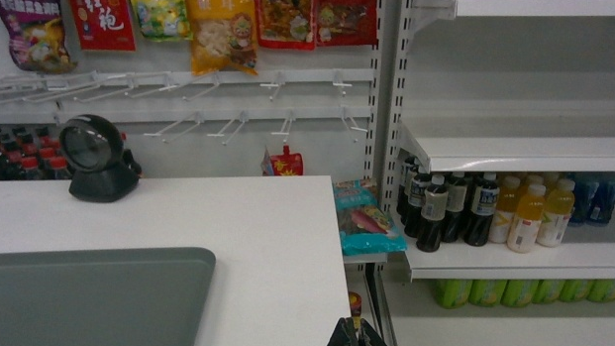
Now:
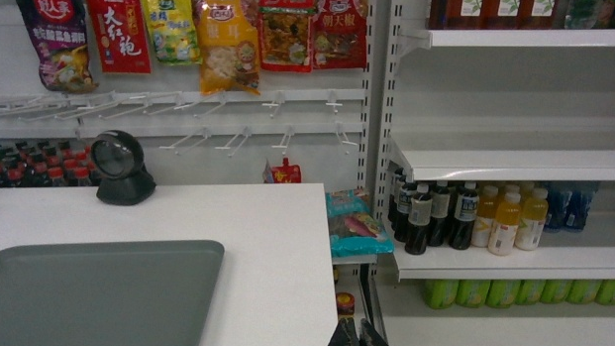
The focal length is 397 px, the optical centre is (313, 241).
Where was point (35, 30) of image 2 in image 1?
[1, 0]
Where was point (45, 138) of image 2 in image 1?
[20, 123]
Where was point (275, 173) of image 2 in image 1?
[275, 163]
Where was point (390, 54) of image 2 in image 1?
[402, 29]
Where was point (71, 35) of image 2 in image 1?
[43, 6]
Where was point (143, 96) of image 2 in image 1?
[127, 77]
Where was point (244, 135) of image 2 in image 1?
[240, 120]
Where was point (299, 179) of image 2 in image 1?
[301, 169]
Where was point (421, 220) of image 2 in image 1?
[436, 215]
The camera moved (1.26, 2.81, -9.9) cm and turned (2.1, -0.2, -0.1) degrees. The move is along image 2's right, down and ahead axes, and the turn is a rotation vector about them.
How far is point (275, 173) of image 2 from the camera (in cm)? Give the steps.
Same point in image 1: (275, 163)
Lens distortion: small
Without the rotation = (275, 163) rotated by (-2.1, 0.2, 0.1) degrees = (277, 178)
Shift in y = 178 - 173 = 5 px, too small to triangulate
Depth ≈ 126.1 cm
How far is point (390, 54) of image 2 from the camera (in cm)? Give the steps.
Same point in image 1: (402, 29)
Lens distortion: small
Without the rotation = (402, 29) rotated by (-2.1, 0.2, 0.1) degrees = (402, 47)
Shift in x = 402 - 390 = 12 px
Pixels from centre = 402 - 313 = 89 px
Depth = (focal length · move right - pixels from centre · move ahead) / shift = (397 · 1.26 - 89 · (-9.9)) / 12 = (500.22 - (-881.1)) / 12 = 1381.32 / 12 = 115.1 cm
